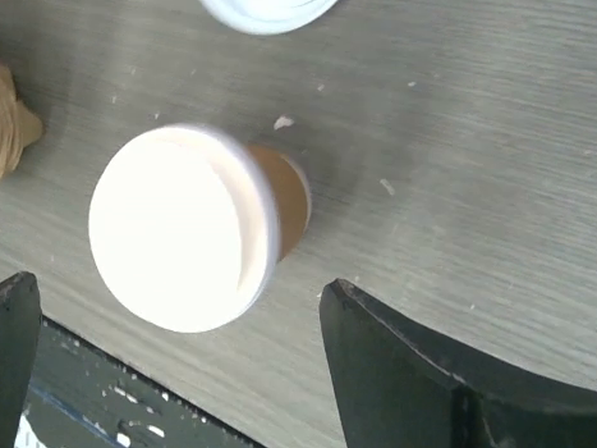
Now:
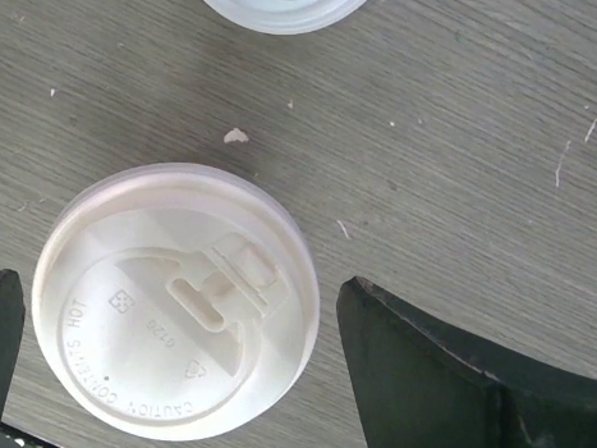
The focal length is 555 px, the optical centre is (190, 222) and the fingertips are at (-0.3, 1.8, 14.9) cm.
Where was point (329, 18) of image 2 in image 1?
[322, 9]
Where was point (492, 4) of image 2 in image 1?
out of view
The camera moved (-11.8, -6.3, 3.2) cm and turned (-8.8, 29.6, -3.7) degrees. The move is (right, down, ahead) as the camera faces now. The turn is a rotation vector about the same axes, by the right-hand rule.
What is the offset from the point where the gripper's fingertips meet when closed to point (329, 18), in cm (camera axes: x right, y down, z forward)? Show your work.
Same point in image 1: (322, 9)
Lens distortion: small
With the camera's turn undone = (322, 9) rotated by (8.8, -29.6, 3.7) degrees = (45, -99)
Shift in x = 45 − 329 = -284 px
Pixels from centre = 45 − 190 = -145 px
Depth = (focal length × move right − pixels from centre × move ahead) ÷ shift = (555 × (-11.8) − (-145) × 3.2) ÷ (-284) = (-6549 − (-464)) ÷ (-284) = -6085 ÷ (-284) = 21.4 cm
Right of the camera = (x − centre x) × depth ÷ focal length = (329 − 190) × 21.4 ÷ 555 = 5.4 cm
Down from the camera = (y − centre y) × depth ÷ focal length = (18 − 222) × 21.4 ÷ 555 = -7.9 cm
Offset = (right, down, depth) − fingertips = (5.4, -7.9, 21.4) − (-0.3, 1.8, 14.9) = (5.7, -9.7, 6.5) cm
Would closing now pinch that exact spot? no
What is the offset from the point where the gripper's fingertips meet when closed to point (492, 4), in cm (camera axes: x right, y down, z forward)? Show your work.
Same point in image 1: out of view, so can't triangulate
Depth ≈ 22.4 cm
Right of the camera ≈ 12.4 cm
Down from the camera ≈ -8.9 cm
Offset = (right, down, depth) − fingertips = (12.4, -8.9, 22.4) − (-0.3, 1.8, 14.9) = (12.7, -10.7, 7.5) cm
Would closing now pinch that exact spot? no
